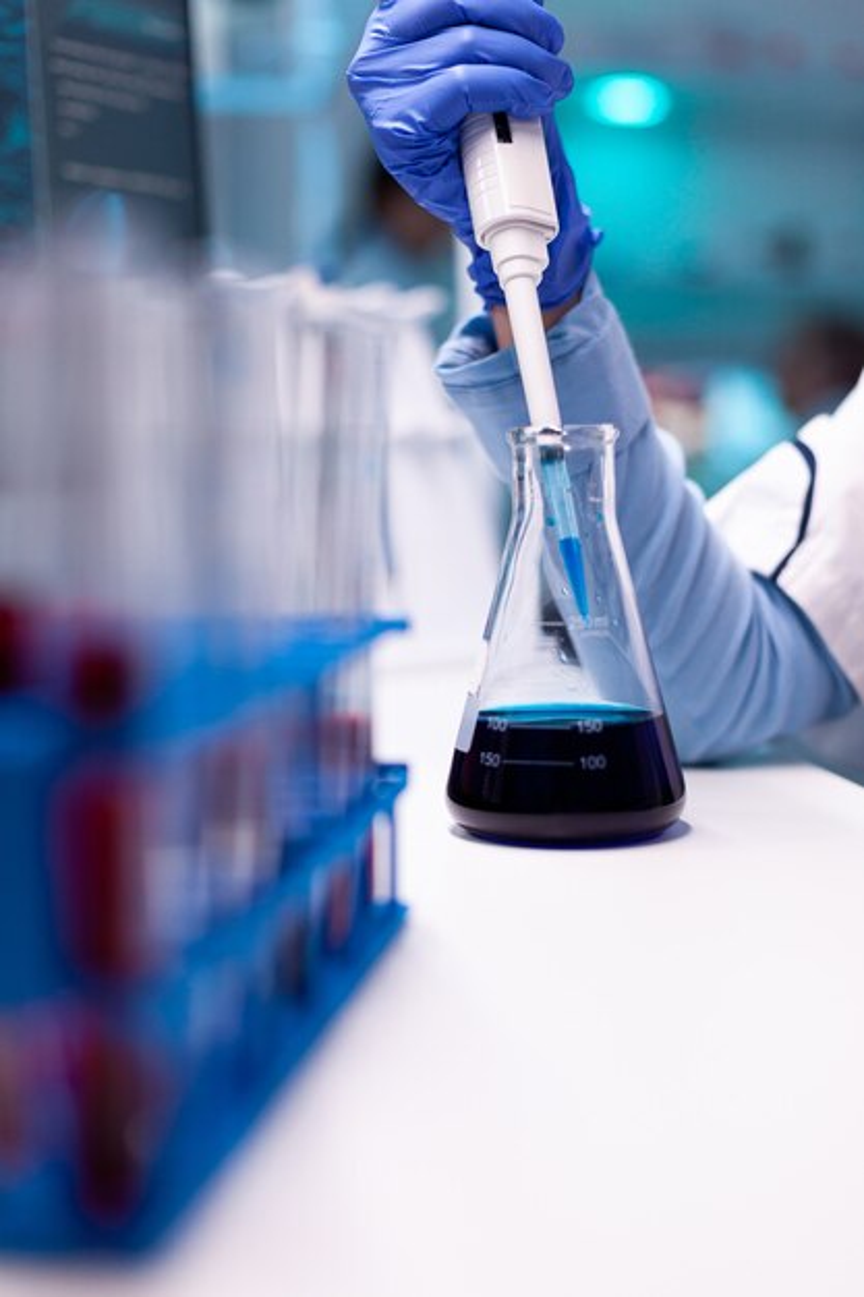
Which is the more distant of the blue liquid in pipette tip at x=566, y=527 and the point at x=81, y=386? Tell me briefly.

That would be the blue liquid in pipette tip at x=566, y=527.

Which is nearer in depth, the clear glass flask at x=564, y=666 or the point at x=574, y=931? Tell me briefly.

The point at x=574, y=931 is nearer the lens.

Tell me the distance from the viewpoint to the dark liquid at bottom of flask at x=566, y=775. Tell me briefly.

Approximately 75.6 cm.

